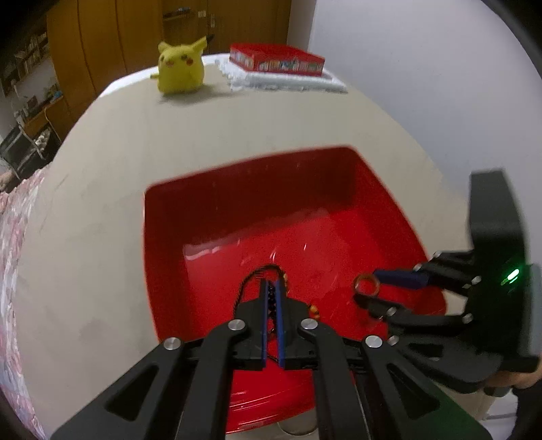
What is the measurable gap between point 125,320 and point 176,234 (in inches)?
4.70

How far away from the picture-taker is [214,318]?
0.622ft

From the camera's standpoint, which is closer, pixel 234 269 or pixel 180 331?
pixel 180 331

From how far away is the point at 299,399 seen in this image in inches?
5.95

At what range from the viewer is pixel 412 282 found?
148 millimetres

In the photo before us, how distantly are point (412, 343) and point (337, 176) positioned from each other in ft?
0.720

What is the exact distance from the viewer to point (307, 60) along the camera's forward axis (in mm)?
458

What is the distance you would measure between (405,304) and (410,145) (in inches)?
15.90

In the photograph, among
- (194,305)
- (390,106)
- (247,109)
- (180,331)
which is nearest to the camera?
(180,331)

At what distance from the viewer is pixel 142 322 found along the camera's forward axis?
175mm

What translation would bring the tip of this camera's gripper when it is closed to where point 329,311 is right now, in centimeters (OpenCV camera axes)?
(6.3, 5.1, 7.1)

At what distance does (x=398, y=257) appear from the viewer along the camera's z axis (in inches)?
8.24

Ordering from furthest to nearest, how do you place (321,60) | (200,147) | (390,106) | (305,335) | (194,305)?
(390,106) > (321,60) > (200,147) > (194,305) > (305,335)

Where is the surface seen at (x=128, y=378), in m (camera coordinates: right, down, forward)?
(-0.046, 0.047, 0.041)

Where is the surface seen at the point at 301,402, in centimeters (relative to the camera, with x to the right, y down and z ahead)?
(3.0, 16.9, 14.9)

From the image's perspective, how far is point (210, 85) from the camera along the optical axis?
45.2 cm

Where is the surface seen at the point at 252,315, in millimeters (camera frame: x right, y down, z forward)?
(-8, 39, 88)

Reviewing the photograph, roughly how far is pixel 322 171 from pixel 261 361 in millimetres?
235

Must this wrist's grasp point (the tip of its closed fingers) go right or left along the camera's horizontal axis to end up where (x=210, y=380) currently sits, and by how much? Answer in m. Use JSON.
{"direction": "left", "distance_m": 0.017}

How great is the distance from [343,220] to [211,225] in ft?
0.543

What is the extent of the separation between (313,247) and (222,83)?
0.517m

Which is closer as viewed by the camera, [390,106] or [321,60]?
[321,60]

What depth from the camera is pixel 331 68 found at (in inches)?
51.66

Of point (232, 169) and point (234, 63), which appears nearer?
point (232, 169)

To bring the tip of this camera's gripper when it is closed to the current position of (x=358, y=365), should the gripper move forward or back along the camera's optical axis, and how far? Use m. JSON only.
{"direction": "back", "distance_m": 0.071}

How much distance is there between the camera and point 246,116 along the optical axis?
1.205ft

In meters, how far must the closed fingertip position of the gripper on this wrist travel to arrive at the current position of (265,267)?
0.089
